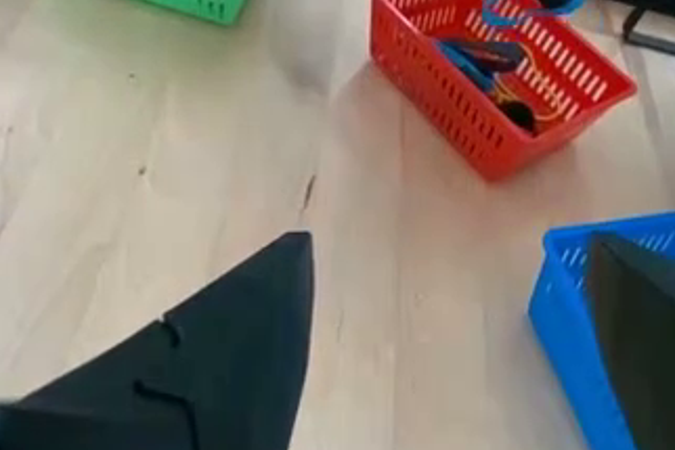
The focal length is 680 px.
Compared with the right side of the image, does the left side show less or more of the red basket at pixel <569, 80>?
Less.
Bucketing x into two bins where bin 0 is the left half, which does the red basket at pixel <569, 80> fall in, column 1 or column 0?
Column 1.
